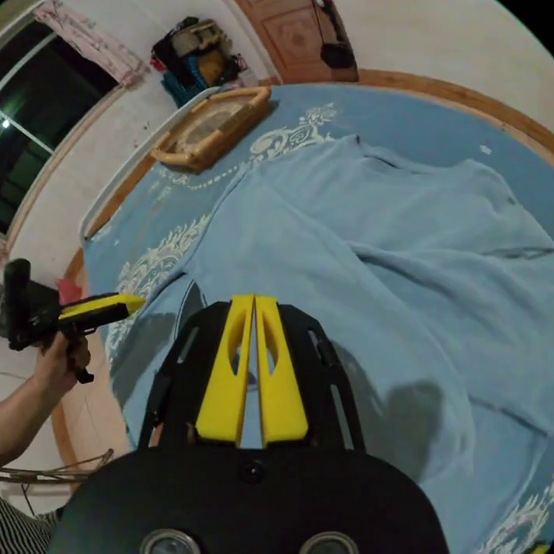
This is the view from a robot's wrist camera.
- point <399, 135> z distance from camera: 15 in.
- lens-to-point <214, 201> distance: 20 in.
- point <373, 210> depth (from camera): 13 in.
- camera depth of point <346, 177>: 15 in.
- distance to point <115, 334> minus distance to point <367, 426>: 9 in.
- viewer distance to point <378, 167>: 14 in.
